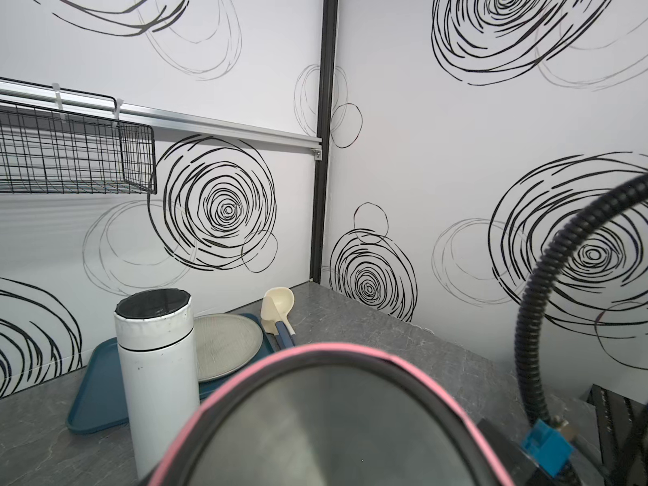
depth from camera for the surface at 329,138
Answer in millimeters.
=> It's about 851 millimeters away.
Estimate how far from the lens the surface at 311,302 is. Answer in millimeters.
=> 768 millimeters or so.
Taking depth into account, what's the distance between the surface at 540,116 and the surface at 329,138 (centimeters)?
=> Looks like 53 centimeters.
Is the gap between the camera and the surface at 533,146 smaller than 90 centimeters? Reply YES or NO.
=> YES
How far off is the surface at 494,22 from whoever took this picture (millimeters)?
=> Approximately 538 millimeters.
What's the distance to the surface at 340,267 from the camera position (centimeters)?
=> About 90 centimeters.
